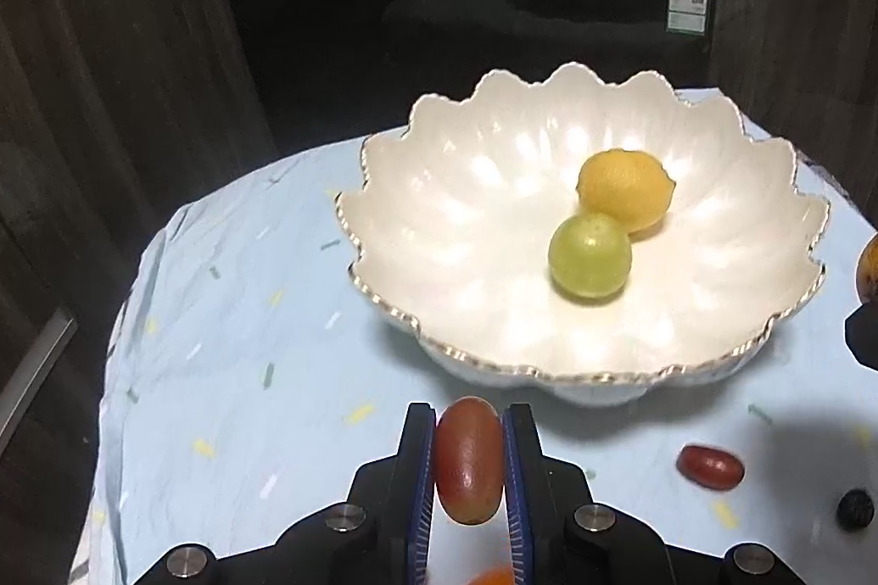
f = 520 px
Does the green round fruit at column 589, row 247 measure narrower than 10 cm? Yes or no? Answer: Yes.
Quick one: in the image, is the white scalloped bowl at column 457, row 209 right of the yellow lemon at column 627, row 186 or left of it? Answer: left
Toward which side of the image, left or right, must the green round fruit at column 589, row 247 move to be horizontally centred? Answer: left
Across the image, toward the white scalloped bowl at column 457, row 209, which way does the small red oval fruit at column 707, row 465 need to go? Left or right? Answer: left
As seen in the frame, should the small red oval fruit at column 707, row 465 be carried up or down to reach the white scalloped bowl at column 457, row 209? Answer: up
